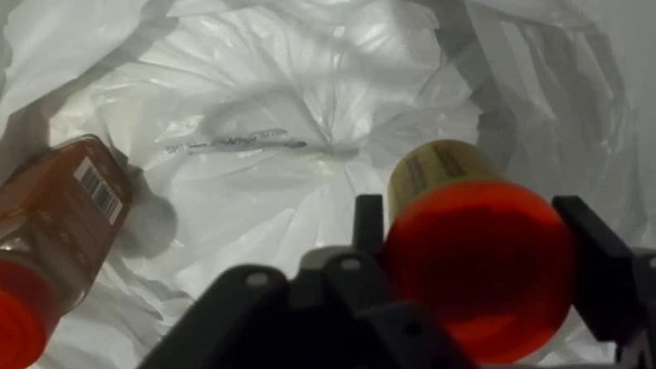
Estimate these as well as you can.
estimated depth of the point at (237, 152): 297 mm
camera range to the point at (454, 207): 141 mm
sensor-to-point at (524, 235) distance: 142 mm
the point at (642, 205) camera depth: 252 mm
the point at (30, 97) depth estimate: 242 mm
range to the point at (21, 101): 244 mm
the point at (317, 208) observed depth: 317 mm
